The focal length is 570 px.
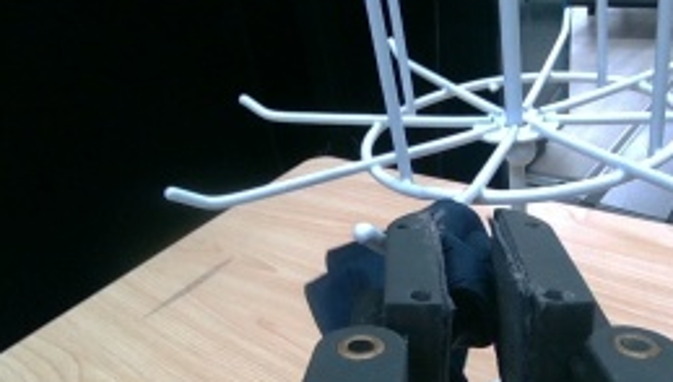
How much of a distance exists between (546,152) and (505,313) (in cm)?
197.2

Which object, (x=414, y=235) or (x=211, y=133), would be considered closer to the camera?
(x=414, y=235)

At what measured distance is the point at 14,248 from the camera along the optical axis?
102.2 centimetres

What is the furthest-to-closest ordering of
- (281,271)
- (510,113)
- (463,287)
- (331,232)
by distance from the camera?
(331,232), (281,271), (510,113), (463,287)

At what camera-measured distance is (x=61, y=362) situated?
442 millimetres

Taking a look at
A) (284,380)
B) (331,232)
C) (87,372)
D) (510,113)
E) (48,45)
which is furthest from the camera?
(48,45)

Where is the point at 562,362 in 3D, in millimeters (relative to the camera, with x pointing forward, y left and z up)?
(72, -31, -23)

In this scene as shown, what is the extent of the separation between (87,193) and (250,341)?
792mm

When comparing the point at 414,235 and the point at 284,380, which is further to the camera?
the point at 284,380

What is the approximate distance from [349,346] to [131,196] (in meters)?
1.17

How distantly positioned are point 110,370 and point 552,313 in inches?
16.30

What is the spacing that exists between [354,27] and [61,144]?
712mm

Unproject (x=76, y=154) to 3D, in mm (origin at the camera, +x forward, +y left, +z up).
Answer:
(1077, 450, 61)

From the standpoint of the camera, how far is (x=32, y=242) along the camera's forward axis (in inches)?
41.04

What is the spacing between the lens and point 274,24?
138.8cm

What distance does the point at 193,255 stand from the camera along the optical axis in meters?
0.54

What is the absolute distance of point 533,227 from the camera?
96mm

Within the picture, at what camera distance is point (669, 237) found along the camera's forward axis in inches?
16.44

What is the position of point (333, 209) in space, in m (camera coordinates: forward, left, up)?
(0.564, 0.001, -0.018)

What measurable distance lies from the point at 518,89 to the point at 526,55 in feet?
5.03

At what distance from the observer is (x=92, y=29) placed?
1067mm

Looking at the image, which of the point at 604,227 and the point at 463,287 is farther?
the point at 604,227

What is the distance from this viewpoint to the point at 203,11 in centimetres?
123.5
